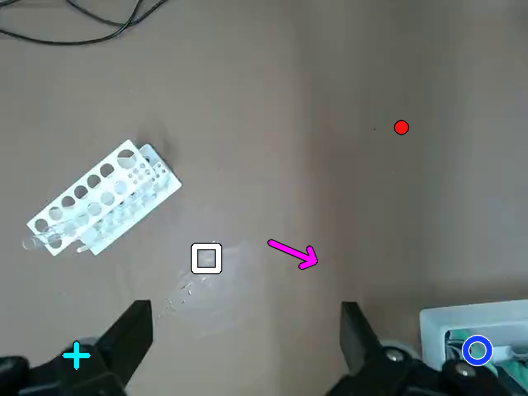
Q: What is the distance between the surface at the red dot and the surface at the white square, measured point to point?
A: Around 44.1 centimeters.
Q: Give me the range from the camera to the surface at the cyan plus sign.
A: Around 9.5 centimeters.
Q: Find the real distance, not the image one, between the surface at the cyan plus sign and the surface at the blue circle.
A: Around 73.5 centimeters.
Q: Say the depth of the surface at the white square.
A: Around 62.0 centimeters.
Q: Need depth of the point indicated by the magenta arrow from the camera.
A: Around 62.1 centimeters.
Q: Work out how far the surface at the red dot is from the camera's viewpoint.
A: Around 59.1 centimeters.
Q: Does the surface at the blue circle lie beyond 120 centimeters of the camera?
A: No.
